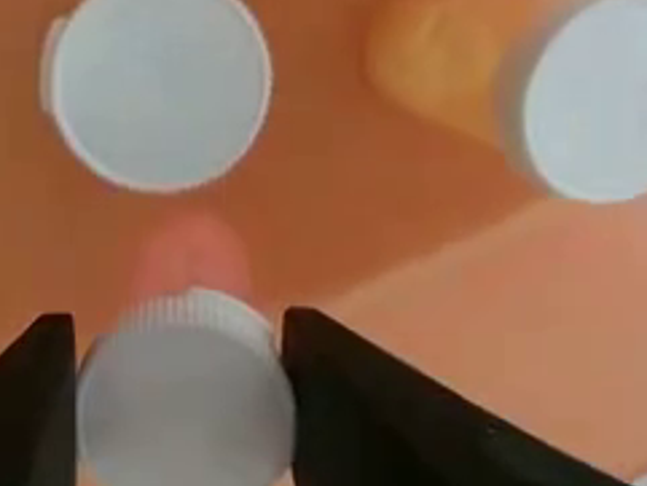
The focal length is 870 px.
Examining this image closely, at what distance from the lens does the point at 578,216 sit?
0.630 ft

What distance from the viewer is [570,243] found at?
0.191 metres

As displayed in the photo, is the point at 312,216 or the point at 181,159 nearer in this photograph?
the point at 181,159

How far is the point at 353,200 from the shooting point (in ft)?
0.588

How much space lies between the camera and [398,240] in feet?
0.602

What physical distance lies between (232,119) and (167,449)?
4.0 centimetres

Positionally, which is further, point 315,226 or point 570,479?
point 315,226

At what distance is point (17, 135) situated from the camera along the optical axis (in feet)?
0.522

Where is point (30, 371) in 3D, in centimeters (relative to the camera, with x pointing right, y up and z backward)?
(-2.9, -1.3, -8.3)

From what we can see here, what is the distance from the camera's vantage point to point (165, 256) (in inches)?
6.76

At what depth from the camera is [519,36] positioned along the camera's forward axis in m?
0.124

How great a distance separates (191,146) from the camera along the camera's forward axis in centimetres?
10.4

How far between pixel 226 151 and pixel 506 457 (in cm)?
4.9

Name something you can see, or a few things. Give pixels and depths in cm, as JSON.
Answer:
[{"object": "white-capped medicine bottle", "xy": [183, 401], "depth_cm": 9.9}]

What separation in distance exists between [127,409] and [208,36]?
0.044m

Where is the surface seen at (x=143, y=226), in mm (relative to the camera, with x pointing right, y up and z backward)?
(-35, 3, -170)
